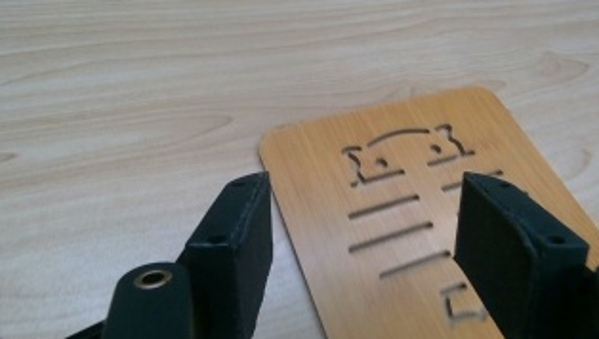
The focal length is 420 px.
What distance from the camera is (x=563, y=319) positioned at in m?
0.07

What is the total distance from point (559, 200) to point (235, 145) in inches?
6.43

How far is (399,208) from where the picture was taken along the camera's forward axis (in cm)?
19.1

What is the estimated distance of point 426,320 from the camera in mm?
163

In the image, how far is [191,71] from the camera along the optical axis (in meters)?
0.23

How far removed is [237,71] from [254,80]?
12 mm

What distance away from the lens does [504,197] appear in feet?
0.28

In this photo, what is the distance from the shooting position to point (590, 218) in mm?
195

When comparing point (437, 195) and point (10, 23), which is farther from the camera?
point (10, 23)

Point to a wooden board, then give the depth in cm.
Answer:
[435,240], 18.3 cm

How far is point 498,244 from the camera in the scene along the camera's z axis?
0.08 metres

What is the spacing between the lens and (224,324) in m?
0.08

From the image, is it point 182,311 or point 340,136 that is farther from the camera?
point 340,136

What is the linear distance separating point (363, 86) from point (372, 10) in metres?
0.07

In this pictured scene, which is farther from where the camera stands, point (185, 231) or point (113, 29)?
point (113, 29)

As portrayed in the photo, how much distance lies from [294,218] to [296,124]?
0.05 metres

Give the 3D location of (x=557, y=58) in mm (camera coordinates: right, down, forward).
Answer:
(168, -73, 261)

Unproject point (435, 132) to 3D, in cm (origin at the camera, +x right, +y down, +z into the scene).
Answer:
(7.3, -2.0, 21.7)
